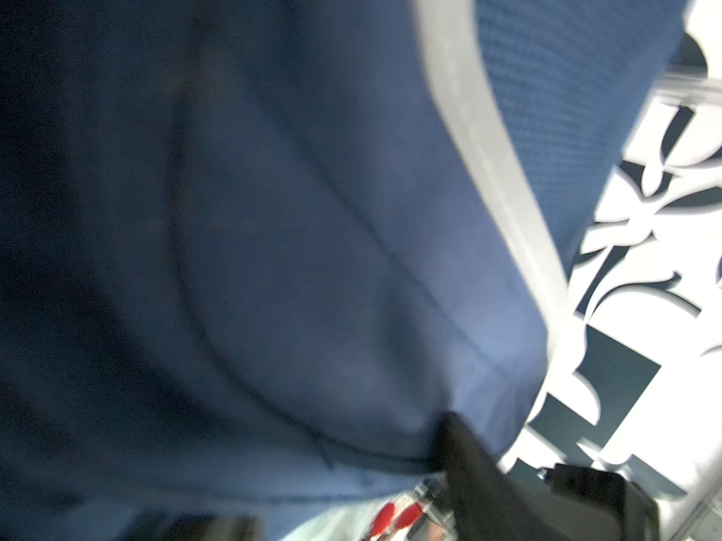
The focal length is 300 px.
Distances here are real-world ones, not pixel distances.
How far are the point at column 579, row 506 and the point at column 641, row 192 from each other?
I get 73.2 centimetres.

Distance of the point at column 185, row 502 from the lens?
7.0 centimetres, roughly.

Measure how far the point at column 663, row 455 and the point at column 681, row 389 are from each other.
approx 12.1 centimetres

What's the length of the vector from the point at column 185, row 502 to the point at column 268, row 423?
Best guess: 2.3 centimetres.

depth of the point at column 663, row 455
Estimated at 59.6 centimetres.

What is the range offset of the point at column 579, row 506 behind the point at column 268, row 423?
Approximately 7.7 centimetres.

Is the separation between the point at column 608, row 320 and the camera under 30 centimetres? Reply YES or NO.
NO

